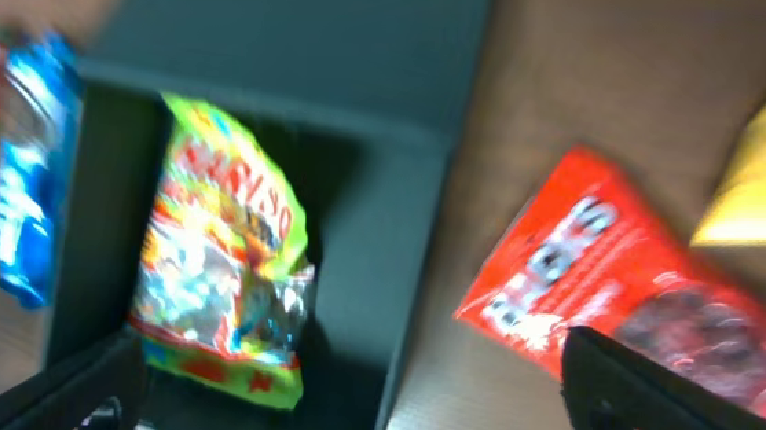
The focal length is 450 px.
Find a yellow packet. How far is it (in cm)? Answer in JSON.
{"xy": [746, 220], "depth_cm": 21.2}
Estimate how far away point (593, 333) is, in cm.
8.7
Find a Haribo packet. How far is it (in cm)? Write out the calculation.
Position in the image: (227, 271)
Opposite edges: (211, 385), (250, 133)
Span in the image = √((250 - 211)² + (385 - 133)²) = 255 px
Actual span ≈ 15.9 cm
Distance = focal length × actual span / span in the image = 450 × 15.9 / 255 = 28.1 cm
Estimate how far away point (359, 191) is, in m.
0.282
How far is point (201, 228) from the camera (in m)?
0.274
